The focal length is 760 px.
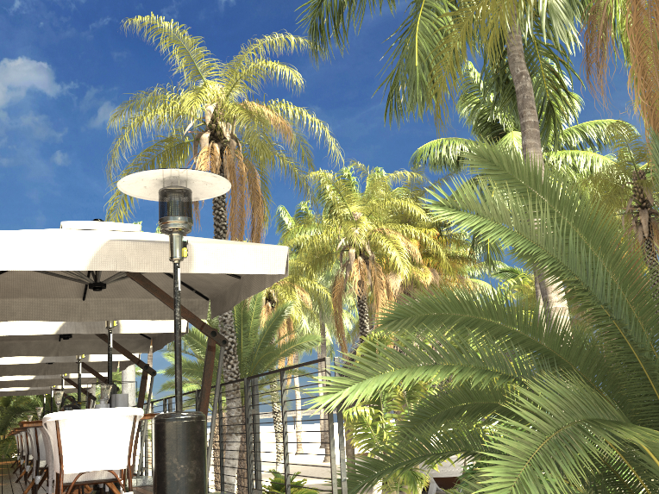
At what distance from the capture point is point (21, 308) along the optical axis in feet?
23.2

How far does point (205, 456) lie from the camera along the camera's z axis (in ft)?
14.8

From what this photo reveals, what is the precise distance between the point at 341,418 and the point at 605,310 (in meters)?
1.75

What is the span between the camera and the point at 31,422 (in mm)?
5317

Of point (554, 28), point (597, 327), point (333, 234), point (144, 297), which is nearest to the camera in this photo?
point (597, 327)

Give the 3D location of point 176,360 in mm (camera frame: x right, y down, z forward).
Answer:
(-918, 685, 4646)

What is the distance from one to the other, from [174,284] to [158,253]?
1.81ft

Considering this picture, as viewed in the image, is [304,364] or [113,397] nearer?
[304,364]

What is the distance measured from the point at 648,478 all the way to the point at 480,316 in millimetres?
1621

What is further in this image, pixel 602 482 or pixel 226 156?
pixel 226 156

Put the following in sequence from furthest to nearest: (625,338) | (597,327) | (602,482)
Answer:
(597,327)
(602,482)
(625,338)

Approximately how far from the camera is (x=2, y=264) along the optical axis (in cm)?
485

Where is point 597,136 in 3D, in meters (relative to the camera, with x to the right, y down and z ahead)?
(10.36, -4.27, 29.14)

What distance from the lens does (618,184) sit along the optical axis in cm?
1981

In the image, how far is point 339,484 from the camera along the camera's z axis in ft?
16.9

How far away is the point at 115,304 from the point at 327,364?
11.3ft

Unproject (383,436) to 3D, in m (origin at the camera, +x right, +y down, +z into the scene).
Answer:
(0.98, 3.46, 13.87)

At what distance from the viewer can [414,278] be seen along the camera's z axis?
23.2 meters

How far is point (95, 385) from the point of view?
32121 millimetres

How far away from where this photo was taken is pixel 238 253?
5439mm

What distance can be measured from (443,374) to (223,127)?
16.7 m

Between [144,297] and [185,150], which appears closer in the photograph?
[144,297]

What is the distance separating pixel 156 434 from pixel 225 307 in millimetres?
2758
